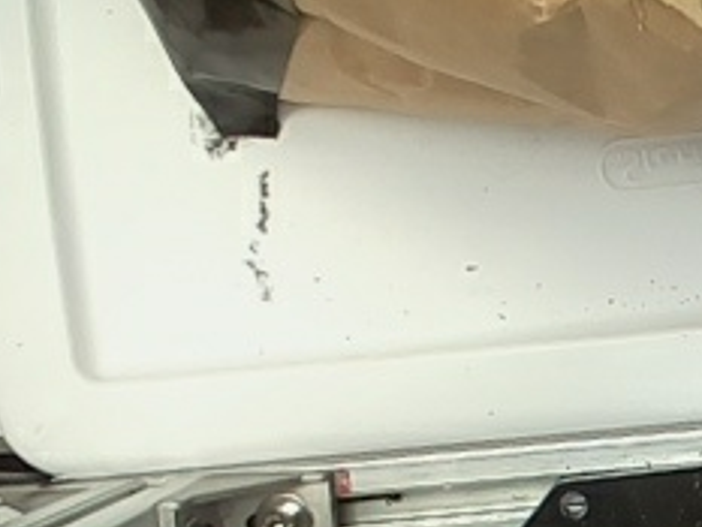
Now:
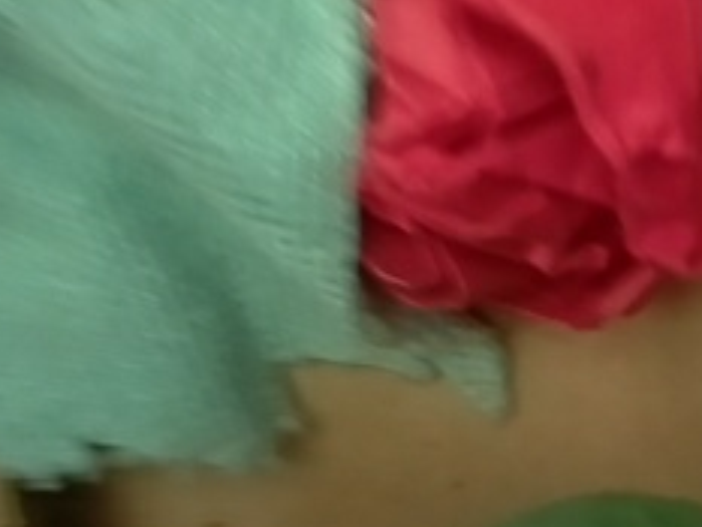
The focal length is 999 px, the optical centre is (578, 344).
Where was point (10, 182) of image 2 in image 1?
out of view
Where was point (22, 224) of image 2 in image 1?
out of view
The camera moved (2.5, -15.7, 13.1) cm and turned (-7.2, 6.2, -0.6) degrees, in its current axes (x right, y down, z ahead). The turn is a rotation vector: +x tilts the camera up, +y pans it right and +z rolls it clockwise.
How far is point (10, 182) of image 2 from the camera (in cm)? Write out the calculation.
In image 1: out of view, so can't triangulate
Estimated depth ≈ 10.0 cm
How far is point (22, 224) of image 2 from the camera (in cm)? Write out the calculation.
In image 1: out of view, so can't triangulate
Estimated depth ≈ 10.1 cm
